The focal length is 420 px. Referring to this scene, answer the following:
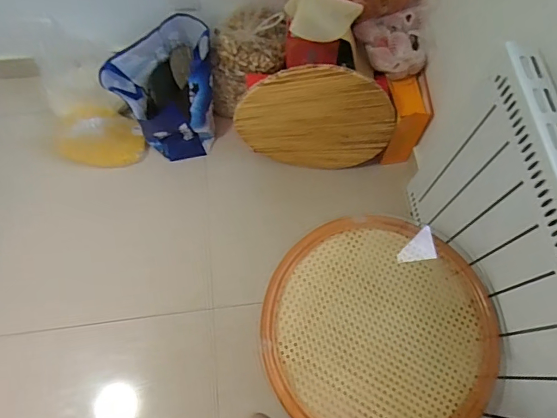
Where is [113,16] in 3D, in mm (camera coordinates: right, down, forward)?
(-721, -843, 1893)

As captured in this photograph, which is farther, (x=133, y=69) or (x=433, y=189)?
(x=133, y=69)

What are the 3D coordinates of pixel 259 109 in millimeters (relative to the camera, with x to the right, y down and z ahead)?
(-53, -281, 1195)

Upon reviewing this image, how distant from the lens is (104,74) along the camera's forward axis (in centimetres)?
134.8

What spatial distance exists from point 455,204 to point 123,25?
1.672 m

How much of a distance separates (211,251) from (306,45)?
746mm

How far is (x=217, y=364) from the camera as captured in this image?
1283 mm

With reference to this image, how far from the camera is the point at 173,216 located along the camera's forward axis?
158.7cm

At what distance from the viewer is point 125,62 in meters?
1.370

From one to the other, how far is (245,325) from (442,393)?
2.354ft

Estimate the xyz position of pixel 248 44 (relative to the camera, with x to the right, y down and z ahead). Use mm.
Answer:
(-92, -516, 1332)

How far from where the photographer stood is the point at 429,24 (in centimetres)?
119.5

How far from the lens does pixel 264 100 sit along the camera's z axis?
1153mm

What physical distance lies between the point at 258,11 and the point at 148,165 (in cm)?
65.2

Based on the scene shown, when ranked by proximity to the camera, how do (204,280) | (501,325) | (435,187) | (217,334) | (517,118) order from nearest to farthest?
(517,118) < (501,325) < (435,187) < (217,334) < (204,280)

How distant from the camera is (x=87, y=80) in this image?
4.414 feet

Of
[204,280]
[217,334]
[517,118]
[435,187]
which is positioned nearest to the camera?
[517,118]

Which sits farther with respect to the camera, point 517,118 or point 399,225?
point 399,225

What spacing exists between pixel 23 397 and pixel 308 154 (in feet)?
3.875

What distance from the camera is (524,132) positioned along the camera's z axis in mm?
689

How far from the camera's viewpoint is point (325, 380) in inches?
31.27

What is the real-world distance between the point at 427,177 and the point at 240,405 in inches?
34.58
